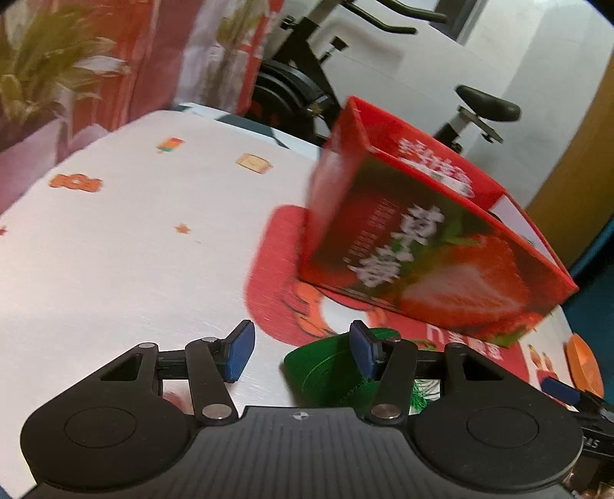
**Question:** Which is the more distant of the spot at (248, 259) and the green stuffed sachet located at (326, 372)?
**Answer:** the spot at (248, 259)

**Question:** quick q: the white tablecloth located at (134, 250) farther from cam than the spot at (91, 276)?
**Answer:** yep

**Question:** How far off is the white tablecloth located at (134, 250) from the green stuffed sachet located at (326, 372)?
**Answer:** approximately 17.1 cm

